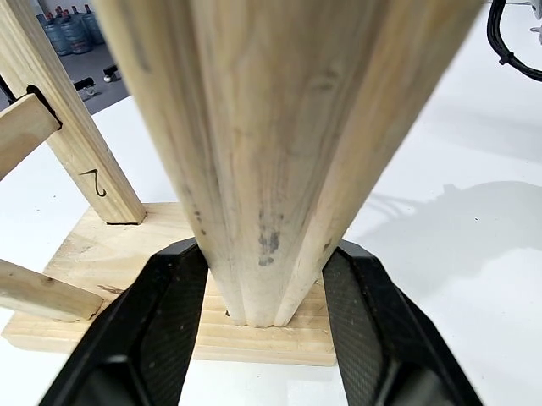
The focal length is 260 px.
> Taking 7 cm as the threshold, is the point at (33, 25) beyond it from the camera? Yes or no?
Yes
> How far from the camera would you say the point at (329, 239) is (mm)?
Looks like 70 mm.
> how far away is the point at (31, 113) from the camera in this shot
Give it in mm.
Roughly 145 mm from the viewpoint.
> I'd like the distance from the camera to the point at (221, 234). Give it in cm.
7 cm.
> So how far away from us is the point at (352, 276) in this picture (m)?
Its depth is about 0.07 m.
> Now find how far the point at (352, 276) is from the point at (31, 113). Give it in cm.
Just about 19 cm.
